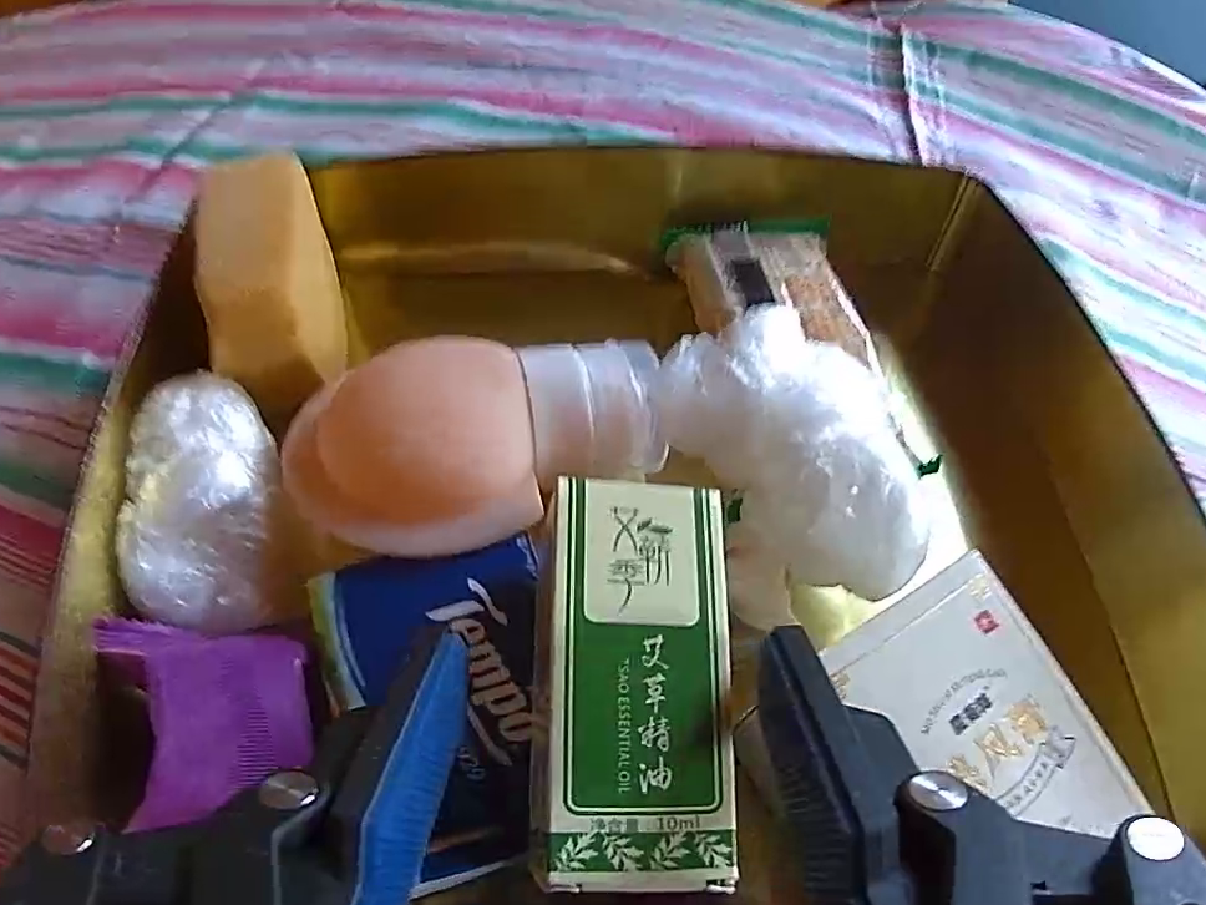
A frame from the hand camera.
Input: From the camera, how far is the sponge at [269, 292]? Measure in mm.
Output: About 173 mm
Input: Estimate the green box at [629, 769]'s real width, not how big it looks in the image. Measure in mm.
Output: About 31 mm
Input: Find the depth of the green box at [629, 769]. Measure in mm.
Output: About 112 mm
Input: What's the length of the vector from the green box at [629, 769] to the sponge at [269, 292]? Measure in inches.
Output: About 5.4 in
